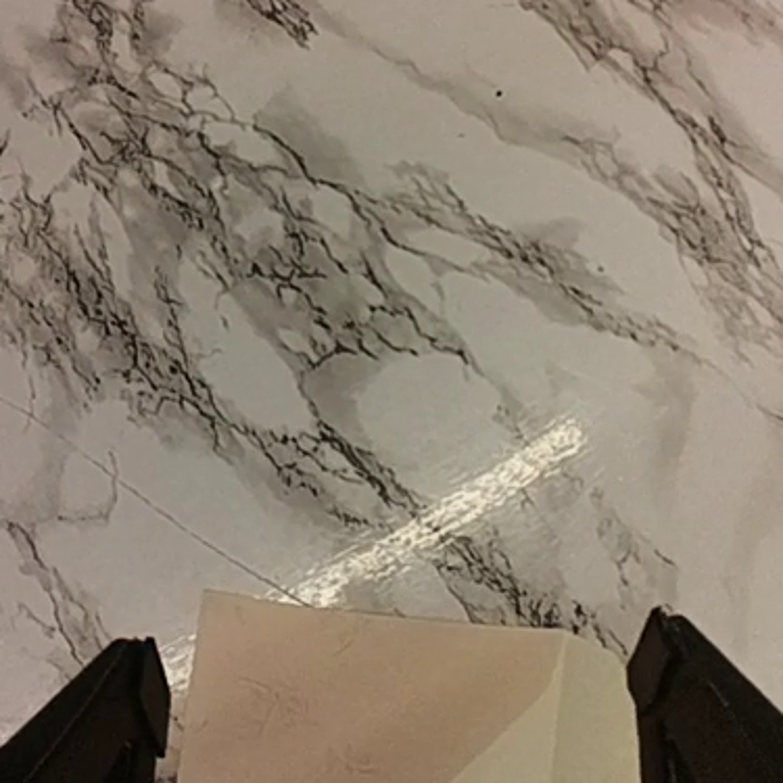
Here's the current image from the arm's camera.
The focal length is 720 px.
Relative to the jaws, the side-to-side position of the envelope at pixel [326, 715] is 0.016 meters to the left.
Along the tool axis, the envelope at pixel [326, 715] sits beyond the tool tip by 0.059 meters.
In the camera picture, the jaws need to travel toward the envelope at pixel [326, 715] by going down.
